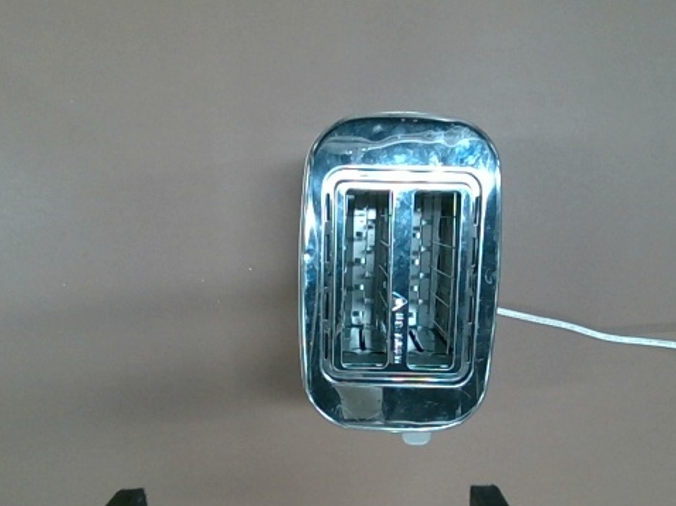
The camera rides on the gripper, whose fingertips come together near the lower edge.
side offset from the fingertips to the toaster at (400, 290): Right 6 cm
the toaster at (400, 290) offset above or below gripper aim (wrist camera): Up 3 cm
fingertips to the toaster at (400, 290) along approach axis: 26 cm
